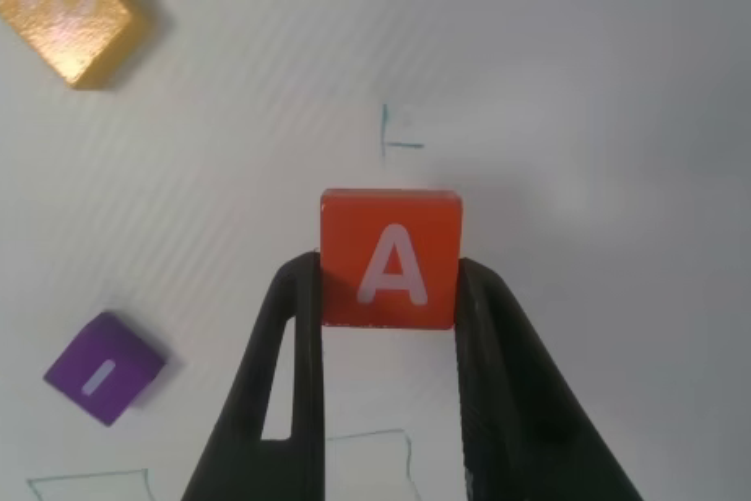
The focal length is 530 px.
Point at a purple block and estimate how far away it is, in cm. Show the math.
Pixel: (109, 365)
Edge pixels: (75, 403), (133, 336)
Apparent size = √((133 - 75)² + (403 - 336)²) = 89 px
Real size ≈ 3.2 cm
Depth = focal length × real size / apparent size = 530 × 3.2 / 89 = 19.1 cm
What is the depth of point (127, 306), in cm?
19.3
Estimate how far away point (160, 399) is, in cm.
20.6
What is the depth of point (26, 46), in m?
0.164
